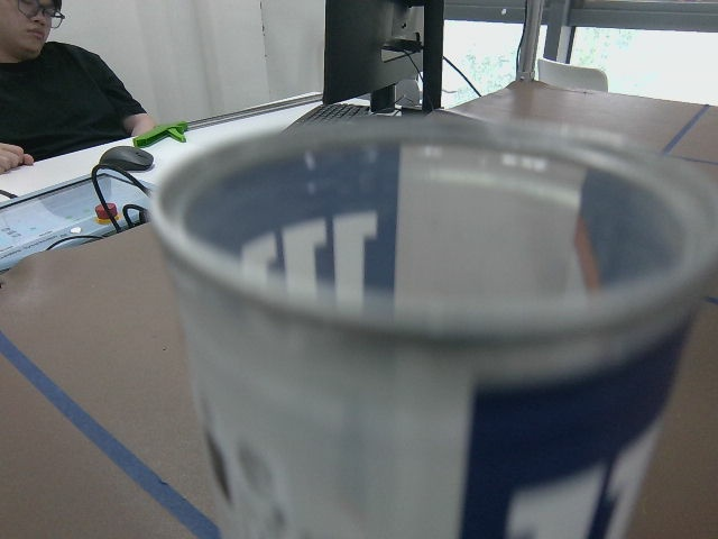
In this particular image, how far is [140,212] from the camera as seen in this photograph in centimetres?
65.8

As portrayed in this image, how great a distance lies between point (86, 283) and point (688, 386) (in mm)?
489

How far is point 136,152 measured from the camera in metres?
1.064

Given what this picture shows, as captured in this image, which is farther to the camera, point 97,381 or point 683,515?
point 97,381

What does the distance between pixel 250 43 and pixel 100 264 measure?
1.951m

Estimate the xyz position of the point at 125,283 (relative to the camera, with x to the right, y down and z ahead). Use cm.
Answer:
(-21.2, 1.1, 47.2)

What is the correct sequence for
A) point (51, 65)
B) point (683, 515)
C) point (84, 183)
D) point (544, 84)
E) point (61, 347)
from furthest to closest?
point (51, 65), point (544, 84), point (84, 183), point (61, 347), point (683, 515)

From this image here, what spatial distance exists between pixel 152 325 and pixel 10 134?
46.95 inches

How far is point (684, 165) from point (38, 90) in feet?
4.877

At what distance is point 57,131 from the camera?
1370mm

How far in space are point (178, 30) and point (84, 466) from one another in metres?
2.369

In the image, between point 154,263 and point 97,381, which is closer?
point 97,381

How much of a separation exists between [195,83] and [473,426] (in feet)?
8.362

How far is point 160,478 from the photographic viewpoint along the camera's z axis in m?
0.291

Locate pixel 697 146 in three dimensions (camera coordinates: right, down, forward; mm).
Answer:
(521, -193, 799)

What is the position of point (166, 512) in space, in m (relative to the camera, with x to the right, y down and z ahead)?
(-0.101, 0.127, 0.273)

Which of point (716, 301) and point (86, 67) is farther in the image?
point (86, 67)

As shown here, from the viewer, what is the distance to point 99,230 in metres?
0.736

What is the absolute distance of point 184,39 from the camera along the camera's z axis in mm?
2293

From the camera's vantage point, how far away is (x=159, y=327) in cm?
41.4

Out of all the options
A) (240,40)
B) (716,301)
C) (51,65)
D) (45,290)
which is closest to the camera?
(716,301)

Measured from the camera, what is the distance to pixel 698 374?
358mm

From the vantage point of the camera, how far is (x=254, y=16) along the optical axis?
212.2 centimetres
